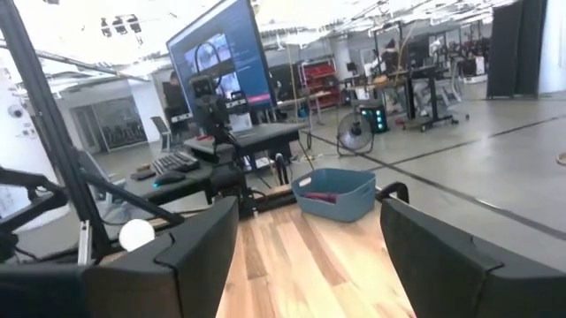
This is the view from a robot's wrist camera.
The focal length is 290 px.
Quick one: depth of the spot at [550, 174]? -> 2.52 meters
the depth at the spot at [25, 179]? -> 0.91 meters
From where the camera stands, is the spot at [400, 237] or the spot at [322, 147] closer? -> The spot at [400, 237]
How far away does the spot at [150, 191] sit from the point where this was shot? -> 1.02 meters
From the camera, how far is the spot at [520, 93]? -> 5.10 meters
